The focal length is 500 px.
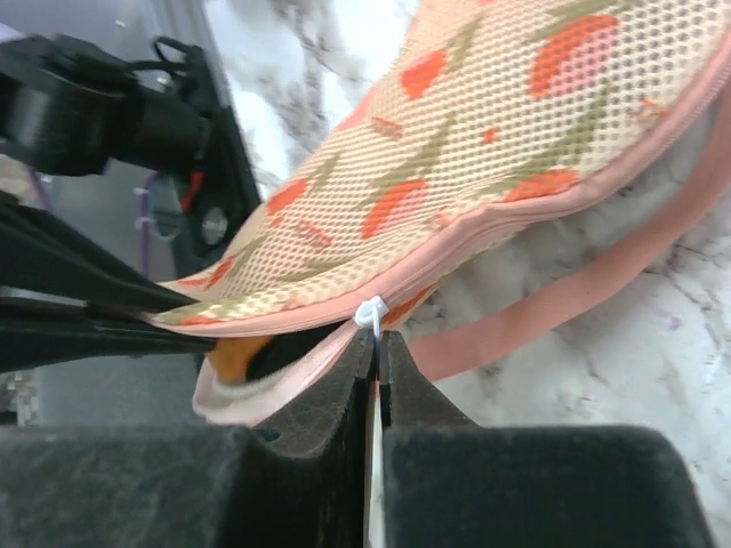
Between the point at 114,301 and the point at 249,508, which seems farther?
the point at 114,301

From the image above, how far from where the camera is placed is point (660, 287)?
0.185 metres

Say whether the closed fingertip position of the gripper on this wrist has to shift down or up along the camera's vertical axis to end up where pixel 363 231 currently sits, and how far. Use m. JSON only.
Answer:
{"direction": "up", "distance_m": 0.034}

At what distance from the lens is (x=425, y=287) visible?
15.3 cm

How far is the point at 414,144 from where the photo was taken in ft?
0.555

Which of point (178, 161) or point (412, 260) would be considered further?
point (178, 161)

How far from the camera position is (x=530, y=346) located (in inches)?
8.63

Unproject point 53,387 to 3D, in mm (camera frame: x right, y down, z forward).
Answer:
(-390, 142, 642)

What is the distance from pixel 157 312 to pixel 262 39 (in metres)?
0.309

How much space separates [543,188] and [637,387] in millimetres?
103

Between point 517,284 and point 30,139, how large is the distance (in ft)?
1.035

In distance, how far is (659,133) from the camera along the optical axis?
0.127m

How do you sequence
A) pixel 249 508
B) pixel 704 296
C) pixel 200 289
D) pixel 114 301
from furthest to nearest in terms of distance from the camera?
pixel 200 289 → pixel 704 296 → pixel 114 301 → pixel 249 508

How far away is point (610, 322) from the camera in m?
0.196

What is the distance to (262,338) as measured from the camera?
180 mm

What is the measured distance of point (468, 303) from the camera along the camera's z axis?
244 millimetres

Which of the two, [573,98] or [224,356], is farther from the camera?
[224,356]

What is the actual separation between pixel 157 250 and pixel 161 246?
1.0 cm

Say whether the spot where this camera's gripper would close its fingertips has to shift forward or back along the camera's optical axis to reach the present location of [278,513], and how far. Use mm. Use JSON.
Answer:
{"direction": "back", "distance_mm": 104}

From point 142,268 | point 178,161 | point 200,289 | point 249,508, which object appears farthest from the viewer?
point 142,268

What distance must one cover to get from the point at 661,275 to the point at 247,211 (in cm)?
29.1

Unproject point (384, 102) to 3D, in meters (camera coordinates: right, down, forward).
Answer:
(0.007, -0.064, 0.184)

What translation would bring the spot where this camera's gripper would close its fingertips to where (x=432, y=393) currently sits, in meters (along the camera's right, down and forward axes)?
(0.009, 0.003, -0.056)

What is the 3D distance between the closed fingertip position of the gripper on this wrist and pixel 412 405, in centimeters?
6.2

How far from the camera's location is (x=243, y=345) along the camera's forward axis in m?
0.182

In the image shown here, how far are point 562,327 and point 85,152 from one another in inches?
12.89

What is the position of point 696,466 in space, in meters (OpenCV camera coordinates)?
(0.121, 0.070, 0.170)
